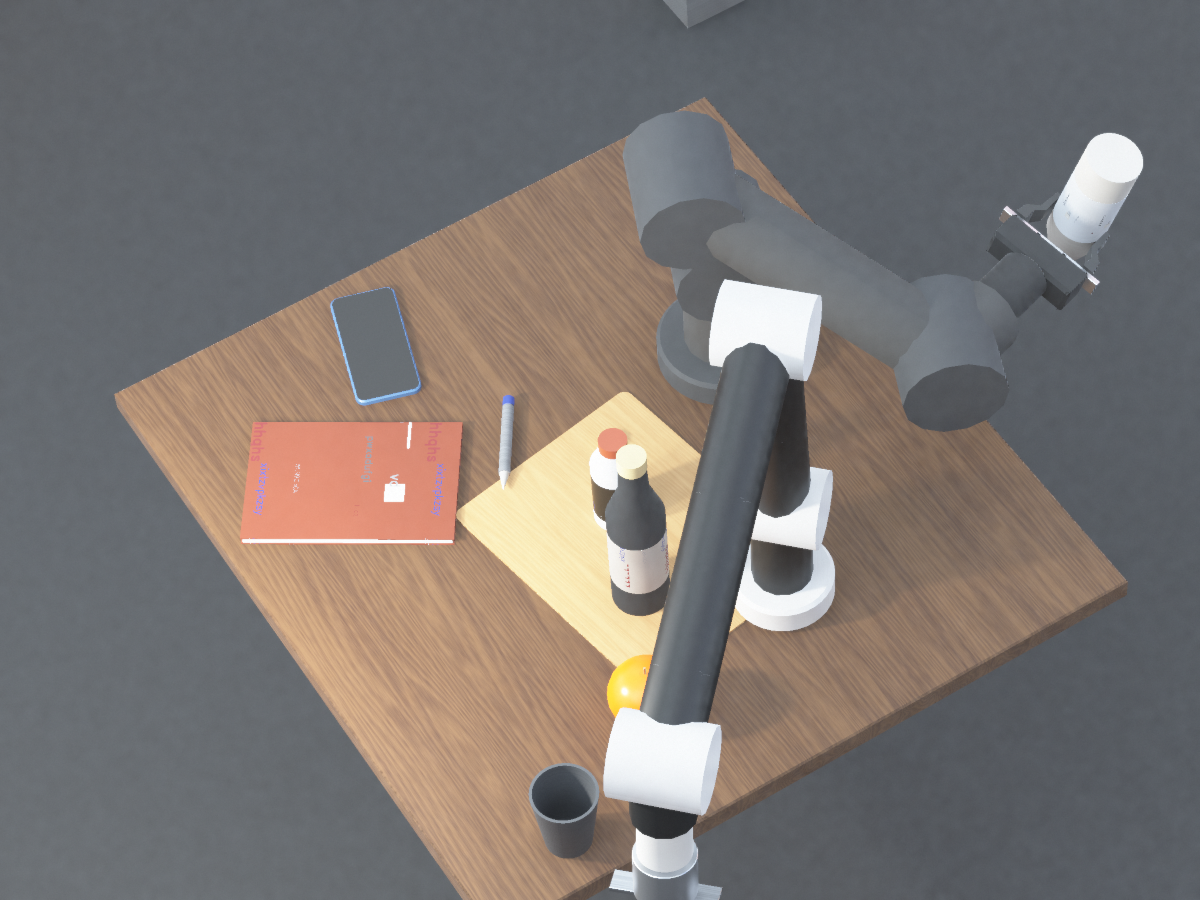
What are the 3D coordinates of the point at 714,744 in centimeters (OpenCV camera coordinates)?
(10.1, 25.9, 358.3)

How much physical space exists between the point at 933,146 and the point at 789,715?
5.043ft

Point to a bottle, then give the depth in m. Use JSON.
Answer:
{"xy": [1094, 193], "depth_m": 4.138}

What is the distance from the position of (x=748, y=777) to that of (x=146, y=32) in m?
1.99

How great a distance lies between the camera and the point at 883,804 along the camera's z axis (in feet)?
15.75

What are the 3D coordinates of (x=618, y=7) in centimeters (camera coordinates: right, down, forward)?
(2.5, -60.7, 558.4)

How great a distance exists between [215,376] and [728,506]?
0.88 m

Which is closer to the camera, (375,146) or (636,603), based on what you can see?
(636,603)

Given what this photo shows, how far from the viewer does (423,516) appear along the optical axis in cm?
420.1

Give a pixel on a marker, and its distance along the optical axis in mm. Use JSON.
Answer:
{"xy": [506, 438], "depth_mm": 4249}

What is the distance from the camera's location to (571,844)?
12.894 ft

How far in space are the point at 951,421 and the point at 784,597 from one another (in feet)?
0.81

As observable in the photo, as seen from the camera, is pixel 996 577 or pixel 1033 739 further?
pixel 1033 739

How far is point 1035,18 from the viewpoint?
5534 millimetres

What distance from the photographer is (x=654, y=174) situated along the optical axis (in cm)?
405.4

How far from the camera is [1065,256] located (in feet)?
13.72

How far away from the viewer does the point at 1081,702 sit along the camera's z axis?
4872 mm

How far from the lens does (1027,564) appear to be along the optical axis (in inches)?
162.96

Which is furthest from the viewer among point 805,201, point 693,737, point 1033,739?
point 805,201
